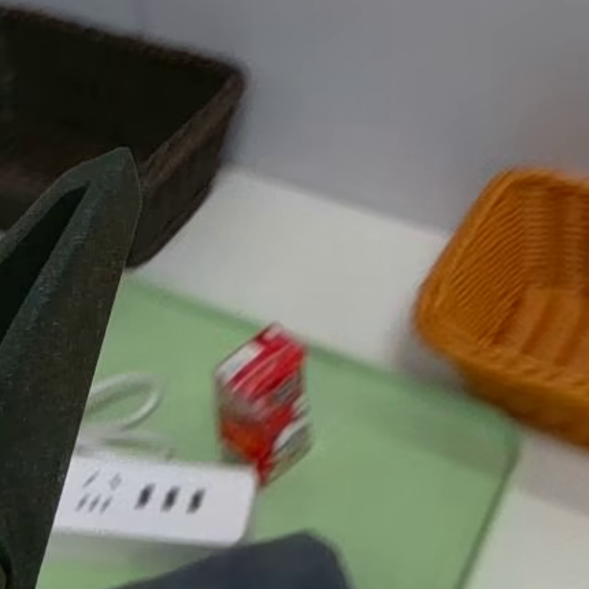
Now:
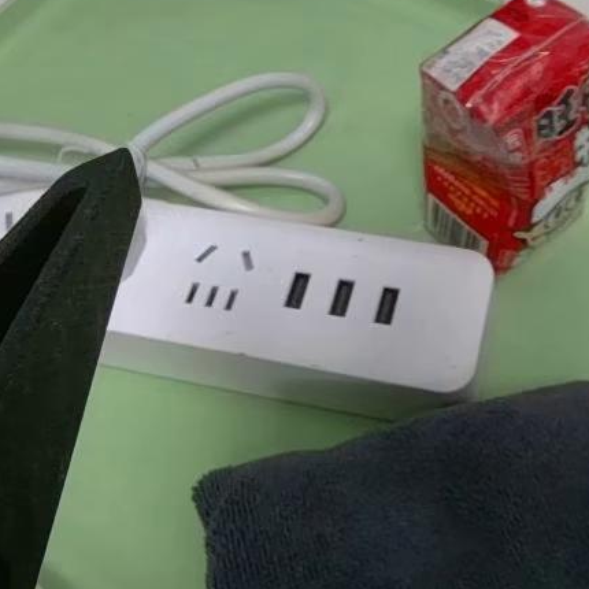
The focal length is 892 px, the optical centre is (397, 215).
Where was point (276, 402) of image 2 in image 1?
[128, 566]
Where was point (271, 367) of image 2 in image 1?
[127, 544]
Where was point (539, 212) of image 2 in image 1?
[278, 444]
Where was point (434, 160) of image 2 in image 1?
[224, 421]
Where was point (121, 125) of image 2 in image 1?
hidden
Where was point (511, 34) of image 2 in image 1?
[259, 350]
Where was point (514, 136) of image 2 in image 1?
[260, 402]
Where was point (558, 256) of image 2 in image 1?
[295, 474]
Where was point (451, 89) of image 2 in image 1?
[227, 380]
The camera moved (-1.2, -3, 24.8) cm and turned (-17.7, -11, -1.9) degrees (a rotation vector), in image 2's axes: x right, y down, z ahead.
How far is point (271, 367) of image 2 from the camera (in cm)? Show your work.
Same point in image 1: (127, 544)
Lens distortion: small
With the camera's turn undone = (127, 544) rotated by (17.7, 11, 1.9) degrees = (312, 242)
Disparity in y = 242 − 367 = -125 px
Pixels from centre = 242 − 215 = 27 px
Depth = (focal length × move down − pixels from centre × move ahead) ÷ disparity = (892 × (-3) − 27 × 24.8) ÷ (-125) = (-2676 − 669.6) ÷ (-125) = -3345.6 ÷ (-125) = 26.8 cm
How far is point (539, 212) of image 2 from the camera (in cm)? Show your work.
Same point in image 1: (278, 444)
Lens distortion: small
With the camera's turn undone = (278, 444) rotated by (17.7, 11, 1.9) degrees = (450, 161)
Disparity in x = 450 − 539 = -89 px
Pixels from centre = 450 − 397 = 53 px
Depth = (focal length × move right − pixels from centre × move ahead) ÷ disparity = (892 × (-1.2) − 53 × 24.8) ÷ (-89) = (-1070.4 − 1314.4) ÷ (-89) = -2384.8 ÷ (-89) = 26.8 cm
